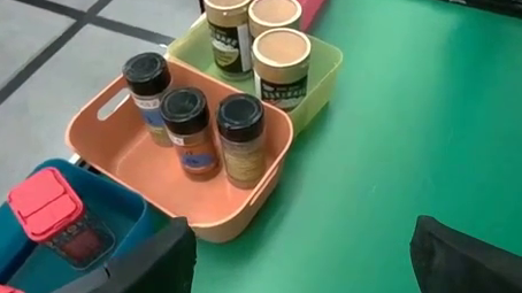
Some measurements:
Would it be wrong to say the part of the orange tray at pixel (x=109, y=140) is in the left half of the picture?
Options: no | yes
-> no
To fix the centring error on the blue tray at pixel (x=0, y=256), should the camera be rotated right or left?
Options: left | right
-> left
